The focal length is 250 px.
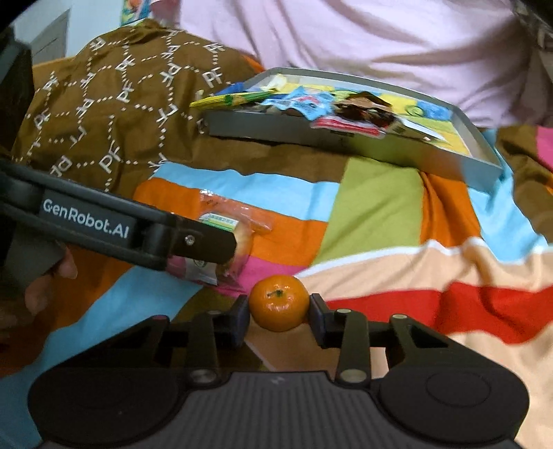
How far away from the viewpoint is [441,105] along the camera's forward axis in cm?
34.6

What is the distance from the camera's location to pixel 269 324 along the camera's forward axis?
0.403 ft

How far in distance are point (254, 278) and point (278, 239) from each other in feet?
0.118

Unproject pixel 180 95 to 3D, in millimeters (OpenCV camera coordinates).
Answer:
(-125, -183, 270)

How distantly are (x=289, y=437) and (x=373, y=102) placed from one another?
309mm

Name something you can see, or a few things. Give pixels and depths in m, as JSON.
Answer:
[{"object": "small tangerine", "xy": [279, 302], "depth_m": 0.122}]

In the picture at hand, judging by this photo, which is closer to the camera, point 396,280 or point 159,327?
point 159,327

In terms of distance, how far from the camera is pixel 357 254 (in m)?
0.182

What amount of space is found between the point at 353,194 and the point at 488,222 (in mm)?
141

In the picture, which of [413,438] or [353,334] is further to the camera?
[353,334]

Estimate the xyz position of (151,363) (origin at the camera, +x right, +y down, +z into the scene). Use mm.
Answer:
(-34, 33, 57)

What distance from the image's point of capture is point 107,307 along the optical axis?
0.454 feet

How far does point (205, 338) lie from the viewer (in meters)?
0.074

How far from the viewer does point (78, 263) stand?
16.2cm

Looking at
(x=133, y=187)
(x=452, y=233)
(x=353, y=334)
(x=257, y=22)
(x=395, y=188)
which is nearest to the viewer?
(x=353, y=334)

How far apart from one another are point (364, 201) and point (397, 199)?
0.030 m

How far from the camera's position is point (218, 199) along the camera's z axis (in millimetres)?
207

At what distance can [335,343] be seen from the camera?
0.312 ft
